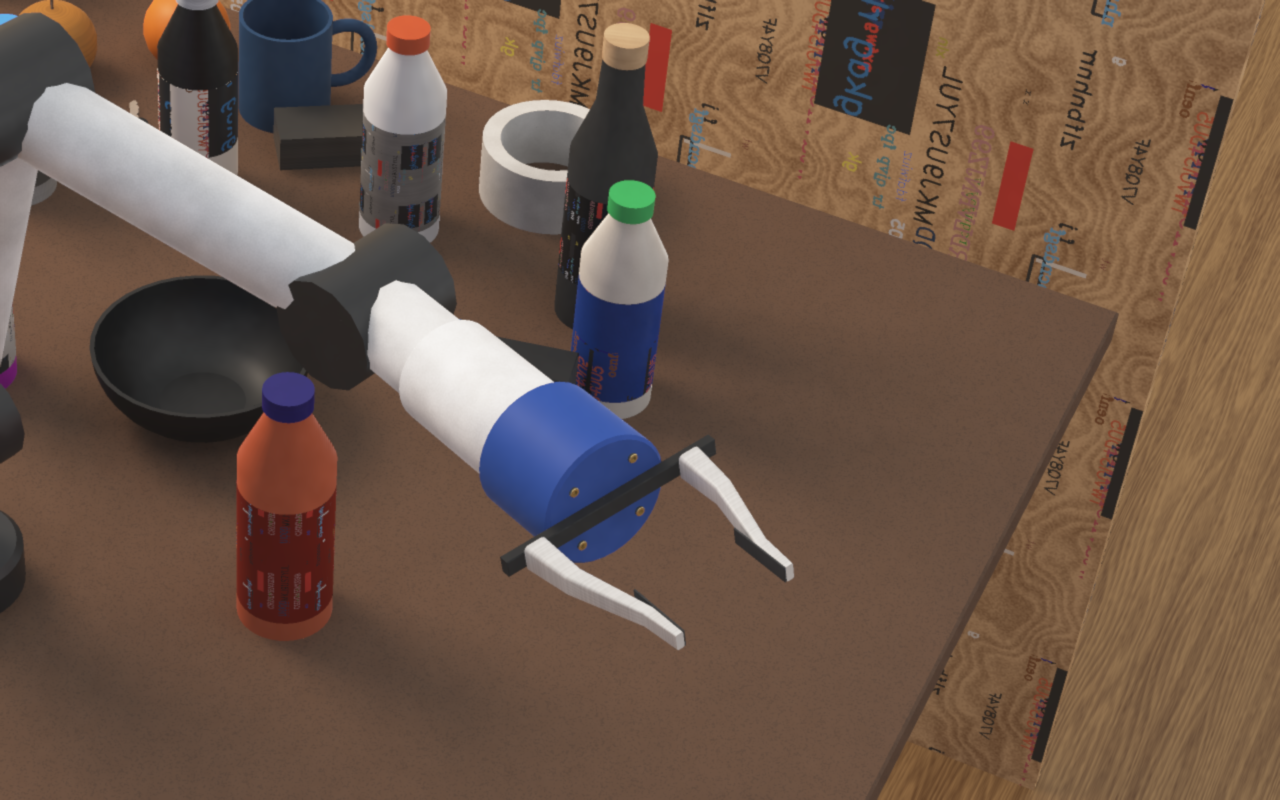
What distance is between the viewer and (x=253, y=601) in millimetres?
1645

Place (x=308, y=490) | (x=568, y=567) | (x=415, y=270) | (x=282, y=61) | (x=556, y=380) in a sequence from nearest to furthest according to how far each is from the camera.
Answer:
(x=568, y=567), (x=415, y=270), (x=308, y=490), (x=556, y=380), (x=282, y=61)

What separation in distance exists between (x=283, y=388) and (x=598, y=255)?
28.4 cm

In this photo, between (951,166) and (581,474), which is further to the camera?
(951,166)

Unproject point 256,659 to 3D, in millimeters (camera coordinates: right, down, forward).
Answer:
(-232, 157, 1647)

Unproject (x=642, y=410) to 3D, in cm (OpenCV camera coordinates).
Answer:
(0.2, 0.7, 185.5)

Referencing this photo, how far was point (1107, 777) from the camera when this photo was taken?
2.710m

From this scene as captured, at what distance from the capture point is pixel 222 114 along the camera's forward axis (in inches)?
75.92

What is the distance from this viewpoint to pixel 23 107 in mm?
1353

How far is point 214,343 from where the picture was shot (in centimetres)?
184.5

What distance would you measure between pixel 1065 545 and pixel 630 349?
0.805 metres

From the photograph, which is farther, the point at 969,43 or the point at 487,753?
the point at 969,43

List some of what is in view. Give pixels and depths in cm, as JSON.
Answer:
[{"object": "mug", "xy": [292, 57], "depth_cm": 201.1}]

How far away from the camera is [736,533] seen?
4.050 feet

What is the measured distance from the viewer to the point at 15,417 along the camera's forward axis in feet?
5.218

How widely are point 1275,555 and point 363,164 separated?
1418 mm

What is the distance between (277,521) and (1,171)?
30.0cm

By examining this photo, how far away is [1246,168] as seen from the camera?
354.1 cm
